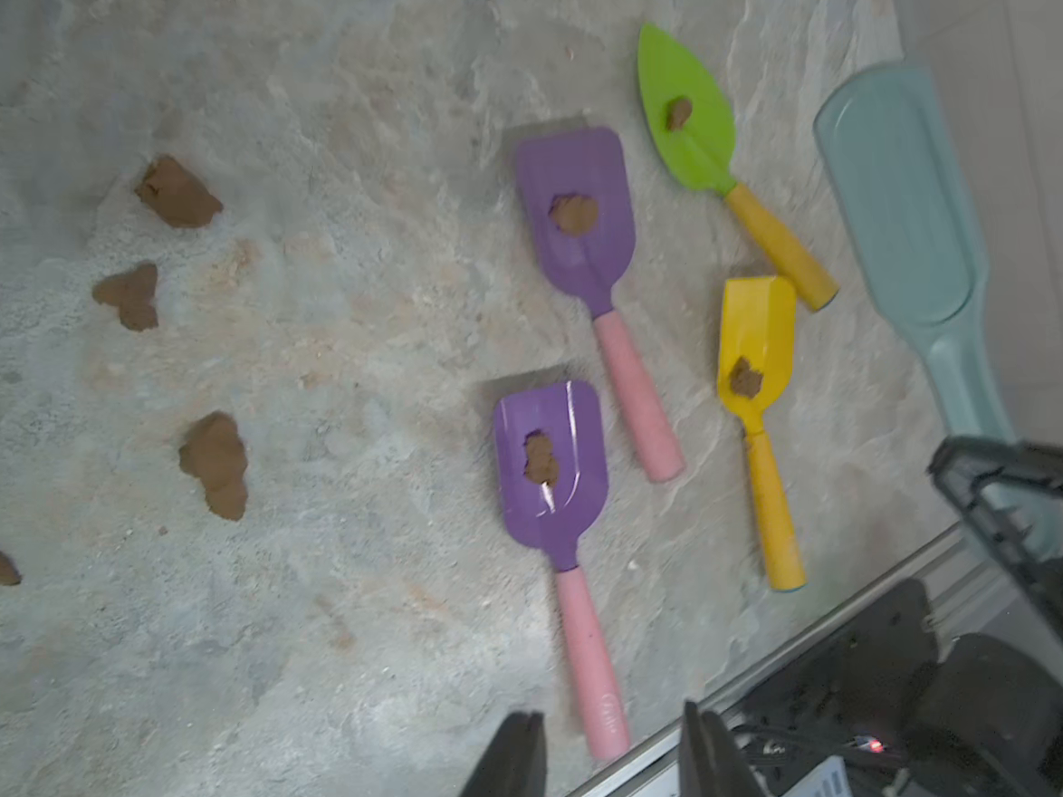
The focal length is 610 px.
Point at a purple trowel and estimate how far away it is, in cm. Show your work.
Position in the image: (552, 468)
Opposite edges: (543, 388), (581, 718)
Span in pixels = sqrt((581 - 543)**2 + (718 - 388)**2) = 332 px
True span ~ 18.0 cm
Depth = focal length * true span / span in pixels = 610 * 18.0 / 332 = 33.1 cm
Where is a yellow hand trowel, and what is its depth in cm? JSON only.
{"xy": [758, 321], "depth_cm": 42.1}
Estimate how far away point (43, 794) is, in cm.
24.8
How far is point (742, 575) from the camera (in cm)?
42.9
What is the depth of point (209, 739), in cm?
27.5
